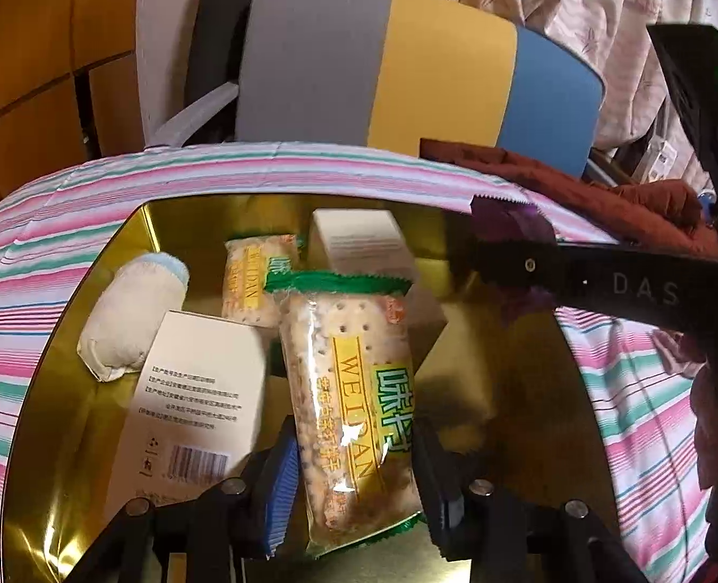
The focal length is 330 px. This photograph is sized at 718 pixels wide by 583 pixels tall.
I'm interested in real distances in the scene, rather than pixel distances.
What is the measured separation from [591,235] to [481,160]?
0.23 meters

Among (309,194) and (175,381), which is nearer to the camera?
(175,381)

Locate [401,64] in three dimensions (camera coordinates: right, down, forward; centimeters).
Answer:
(10.9, -60.3, 71.1)

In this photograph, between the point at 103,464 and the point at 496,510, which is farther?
the point at 103,464

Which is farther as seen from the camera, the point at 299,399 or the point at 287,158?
the point at 287,158

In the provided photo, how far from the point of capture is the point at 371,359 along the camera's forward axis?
0.363 feet

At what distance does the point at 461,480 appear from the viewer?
7.3 cm

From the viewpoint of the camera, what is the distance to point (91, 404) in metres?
0.13

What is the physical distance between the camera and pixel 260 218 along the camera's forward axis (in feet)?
0.73

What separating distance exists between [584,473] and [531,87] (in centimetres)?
101.1

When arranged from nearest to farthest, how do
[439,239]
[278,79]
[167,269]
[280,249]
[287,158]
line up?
[167,269], [280,249], [439,239], [287,158], [278,79]

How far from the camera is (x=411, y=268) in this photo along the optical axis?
6.59 inches

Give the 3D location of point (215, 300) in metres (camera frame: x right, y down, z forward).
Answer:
(-0.093, 0.004, 0.200)

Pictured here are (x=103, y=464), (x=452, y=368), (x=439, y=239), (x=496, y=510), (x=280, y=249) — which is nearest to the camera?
(x=496, y=510)

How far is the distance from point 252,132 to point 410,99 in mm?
433

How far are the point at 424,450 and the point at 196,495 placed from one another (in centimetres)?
7.4

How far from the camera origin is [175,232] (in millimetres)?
216

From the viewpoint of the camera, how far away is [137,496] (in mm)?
72

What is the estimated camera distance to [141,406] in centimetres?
9.3

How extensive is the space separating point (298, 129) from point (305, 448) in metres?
0.88

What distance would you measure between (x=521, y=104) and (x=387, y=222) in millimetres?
887

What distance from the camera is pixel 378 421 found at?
0.10 metres

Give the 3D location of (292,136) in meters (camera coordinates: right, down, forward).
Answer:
(-0.178, -0.431, 0.822)
